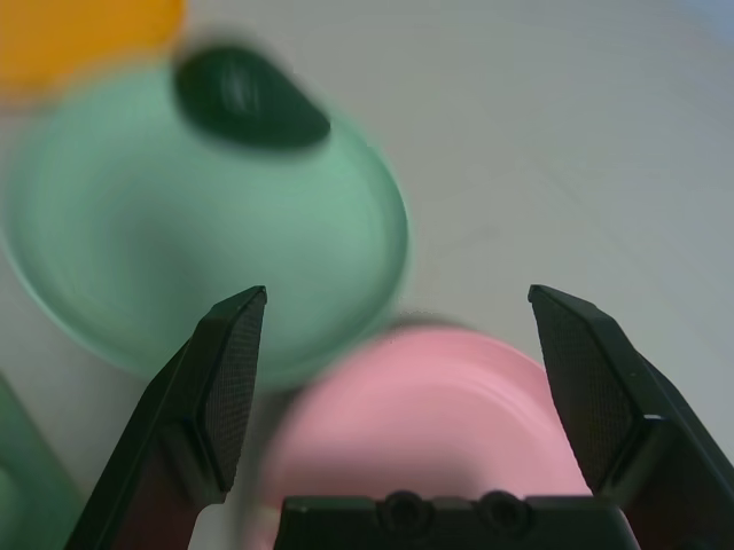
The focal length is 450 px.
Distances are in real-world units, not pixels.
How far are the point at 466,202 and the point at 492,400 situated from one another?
138 mm

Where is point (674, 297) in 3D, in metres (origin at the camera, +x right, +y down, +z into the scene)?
(0.252, 0.018, 0.359)

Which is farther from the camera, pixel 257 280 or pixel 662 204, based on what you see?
pixel 662 204

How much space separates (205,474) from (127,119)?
0.22 meters

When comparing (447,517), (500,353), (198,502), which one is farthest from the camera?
(500,353)

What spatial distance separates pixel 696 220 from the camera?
1.370 feet

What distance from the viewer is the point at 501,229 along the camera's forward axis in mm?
319

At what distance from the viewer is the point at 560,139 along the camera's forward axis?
39.5 centimetres

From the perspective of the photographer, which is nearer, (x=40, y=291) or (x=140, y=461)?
(x=140, y=461)

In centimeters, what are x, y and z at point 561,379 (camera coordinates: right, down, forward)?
(4.8, 2.5, 10.7)

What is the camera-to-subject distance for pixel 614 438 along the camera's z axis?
82mm

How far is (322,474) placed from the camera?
0.660ft

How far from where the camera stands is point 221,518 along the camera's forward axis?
0.606 ft

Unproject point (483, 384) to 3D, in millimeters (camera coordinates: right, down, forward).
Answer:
(69, 62, 254)

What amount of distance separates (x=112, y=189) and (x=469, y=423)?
0.22 m

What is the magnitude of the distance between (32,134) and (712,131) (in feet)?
2.11

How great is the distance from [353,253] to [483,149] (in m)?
0.16

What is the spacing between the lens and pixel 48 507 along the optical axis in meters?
0.17

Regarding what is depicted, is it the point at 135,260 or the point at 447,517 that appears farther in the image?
the point at 135,260

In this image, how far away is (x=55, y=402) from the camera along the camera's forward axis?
180mm

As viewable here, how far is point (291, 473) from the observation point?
19.5 centimetres

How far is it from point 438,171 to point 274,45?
0.15 m

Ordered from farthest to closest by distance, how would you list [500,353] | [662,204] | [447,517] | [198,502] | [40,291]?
[662,204] > [500,353] > [40,291] > [198,502] > [447,517]
